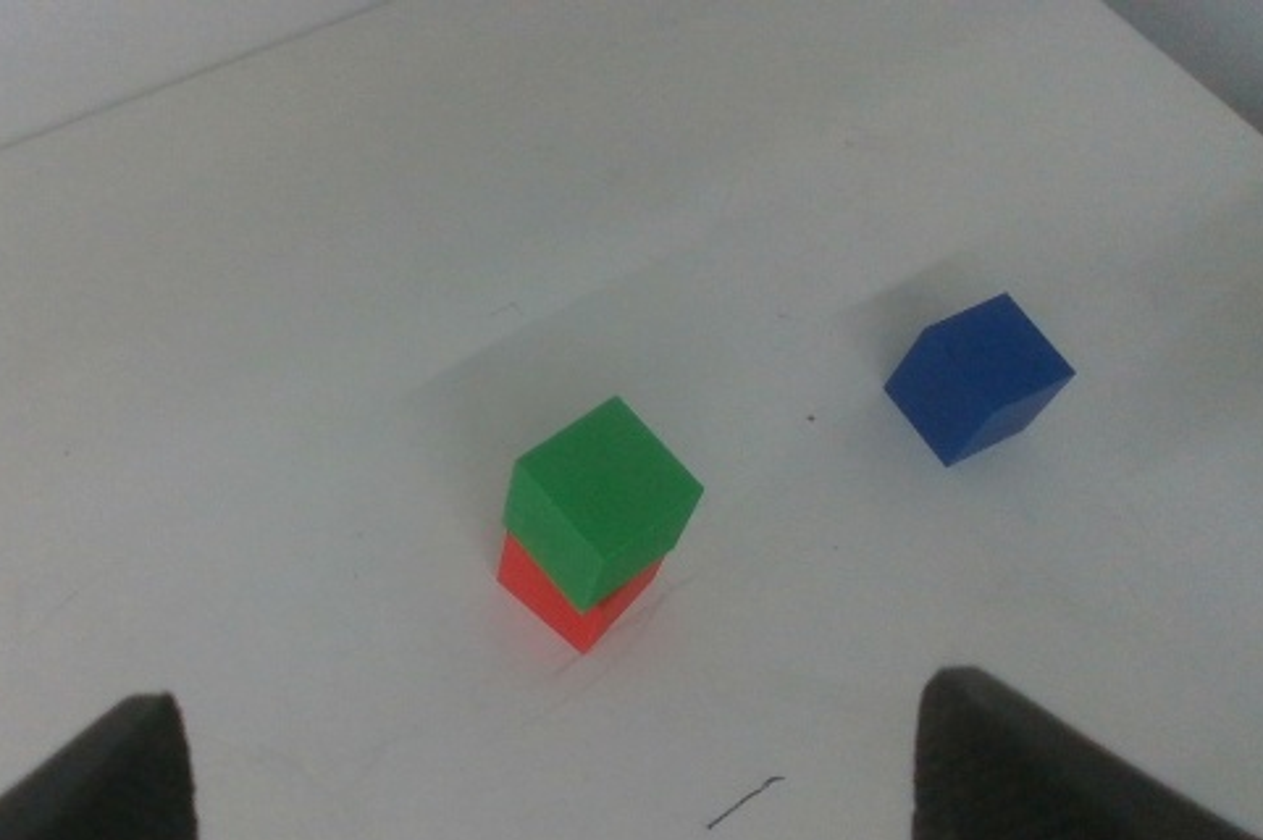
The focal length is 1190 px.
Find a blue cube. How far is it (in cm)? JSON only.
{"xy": [975, 376], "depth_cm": 52.7}
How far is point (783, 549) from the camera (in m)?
0.537
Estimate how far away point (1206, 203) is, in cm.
67.8
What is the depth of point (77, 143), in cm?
62.5
